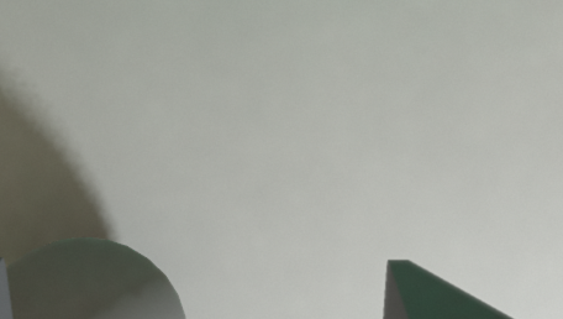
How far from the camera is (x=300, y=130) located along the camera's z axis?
0.26 meters

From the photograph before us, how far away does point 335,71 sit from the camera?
0.832 feet

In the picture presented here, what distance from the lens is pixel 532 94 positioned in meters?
0.27

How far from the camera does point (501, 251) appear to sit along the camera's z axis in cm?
28.0

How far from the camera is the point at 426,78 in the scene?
0.26m

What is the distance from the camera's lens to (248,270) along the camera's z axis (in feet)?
0.85
